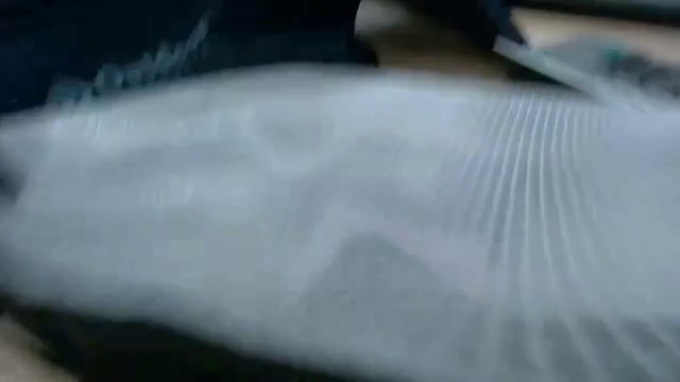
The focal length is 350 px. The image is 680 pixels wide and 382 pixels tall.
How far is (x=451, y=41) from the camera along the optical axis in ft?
1.21

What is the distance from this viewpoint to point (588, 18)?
37.6 cm

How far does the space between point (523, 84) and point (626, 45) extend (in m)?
0.13

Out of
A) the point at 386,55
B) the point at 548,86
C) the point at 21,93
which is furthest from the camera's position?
the point at 386,55

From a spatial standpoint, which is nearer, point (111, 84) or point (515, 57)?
point (111, 84)

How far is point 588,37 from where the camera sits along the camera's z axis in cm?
34.2

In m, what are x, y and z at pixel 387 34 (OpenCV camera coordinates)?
(0.056, -0.178, 0.390)

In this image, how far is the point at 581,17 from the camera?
37.8 cm

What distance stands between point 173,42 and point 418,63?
22.4 centimetres

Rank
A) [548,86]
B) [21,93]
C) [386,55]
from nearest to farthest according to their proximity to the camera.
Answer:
[21,93]
[548,86]
[386,55]

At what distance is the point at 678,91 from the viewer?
25.1 cm

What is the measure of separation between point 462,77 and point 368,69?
8.9cm

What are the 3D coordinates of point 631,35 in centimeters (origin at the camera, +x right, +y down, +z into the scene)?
(29.6, -15.8, 34.5)

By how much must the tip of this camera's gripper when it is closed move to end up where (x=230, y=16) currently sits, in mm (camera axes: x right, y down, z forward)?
(-87, -143, 135)

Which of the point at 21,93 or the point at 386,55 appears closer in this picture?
the point at 21,93

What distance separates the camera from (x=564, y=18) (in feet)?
1.25

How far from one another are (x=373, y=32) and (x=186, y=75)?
0.24m

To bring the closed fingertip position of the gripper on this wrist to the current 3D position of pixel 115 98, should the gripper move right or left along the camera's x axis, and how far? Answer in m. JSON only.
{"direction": "left", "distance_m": 0.156}

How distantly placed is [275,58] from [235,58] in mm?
30

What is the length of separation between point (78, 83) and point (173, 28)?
0.07m

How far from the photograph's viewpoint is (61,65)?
21.3cm

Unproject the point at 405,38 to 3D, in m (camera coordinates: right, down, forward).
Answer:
(0.075, -0.170, 0.382)

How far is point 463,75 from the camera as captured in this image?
12.70 inches

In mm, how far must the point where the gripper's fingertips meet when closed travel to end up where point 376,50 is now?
307

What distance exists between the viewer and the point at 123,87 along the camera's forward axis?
22.4 cm

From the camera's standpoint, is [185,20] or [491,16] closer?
[185,20]
